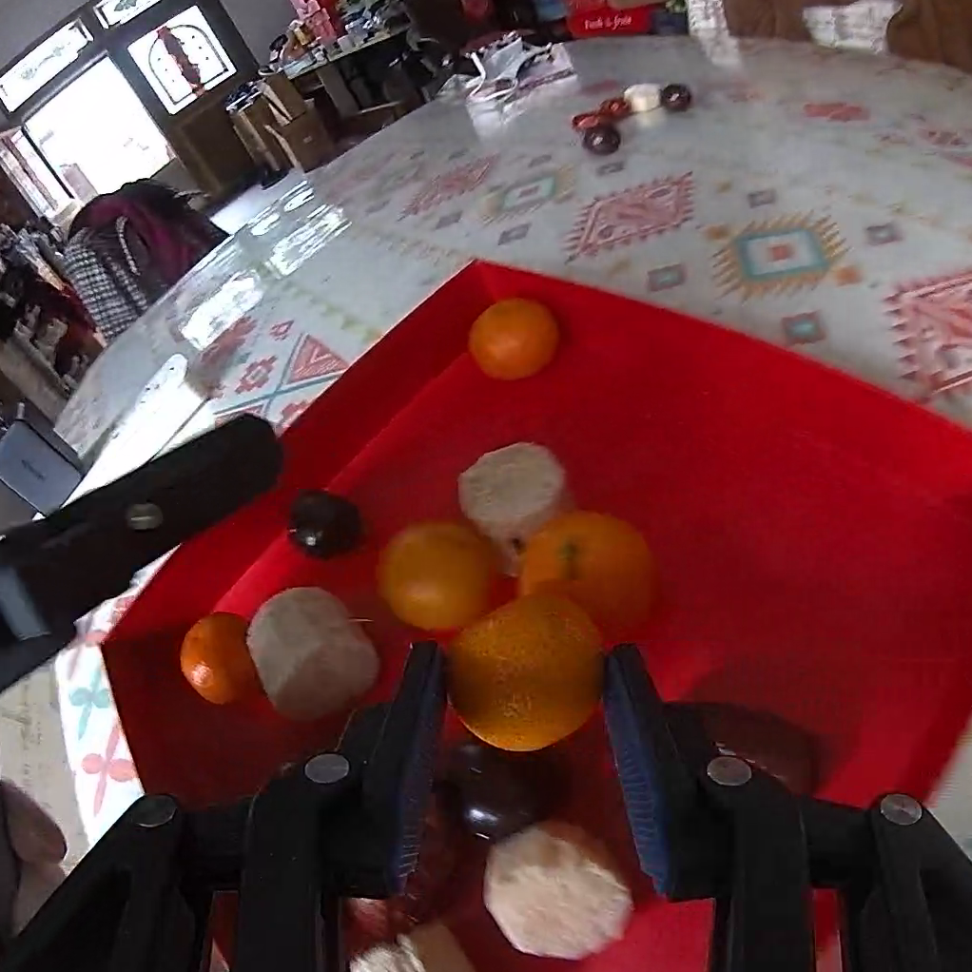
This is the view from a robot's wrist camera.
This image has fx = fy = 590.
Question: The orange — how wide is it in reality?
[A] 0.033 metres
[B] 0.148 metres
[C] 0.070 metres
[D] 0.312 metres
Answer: A

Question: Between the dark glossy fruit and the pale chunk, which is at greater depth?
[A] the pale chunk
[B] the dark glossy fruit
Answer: B

